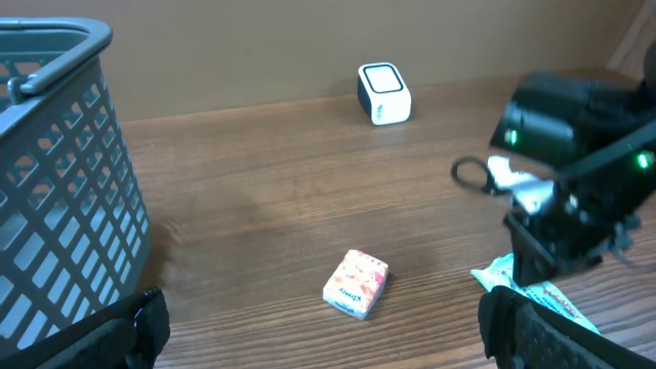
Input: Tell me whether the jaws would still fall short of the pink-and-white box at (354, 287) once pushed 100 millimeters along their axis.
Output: yes
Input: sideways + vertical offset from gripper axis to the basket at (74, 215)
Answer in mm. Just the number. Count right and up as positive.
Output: -214, -72
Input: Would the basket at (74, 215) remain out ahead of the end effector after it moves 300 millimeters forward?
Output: no
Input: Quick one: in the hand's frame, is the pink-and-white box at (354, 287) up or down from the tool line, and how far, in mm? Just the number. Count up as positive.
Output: -211
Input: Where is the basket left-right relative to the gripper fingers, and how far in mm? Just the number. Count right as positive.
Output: -214
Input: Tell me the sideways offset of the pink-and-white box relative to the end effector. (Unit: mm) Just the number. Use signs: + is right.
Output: 29
